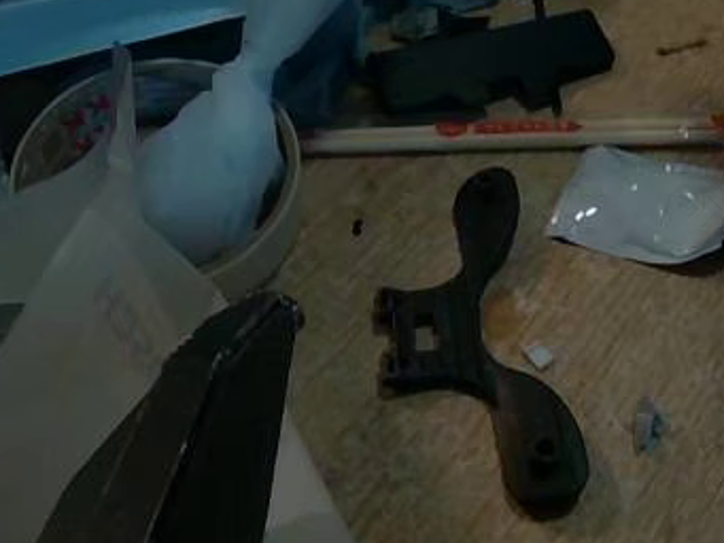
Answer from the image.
Operator: Tell me the distance from the viewpoint to the black bracket @ (x=461, y=344). Round it.
Robot: The depth is 24 cm.
Operator: I'd like the distance from the camera to pixel (x=474, y=438). Round it.
Robot: Roughly 22 cm from the viewpoint.
Operator: Find the distance between pixel (x=94, y=497) and the camera. Round it.
Robot: Estimated at 8 cm.
Operator: What's the depth to pixel (x=332, y=535)? Round it.
Robot: It's about 21 cm away.
Operator: closer one? pixel (x=362, y=505) / pixel (x=147, y=533)
Robot: I'd say pixel (x=147, y=533).
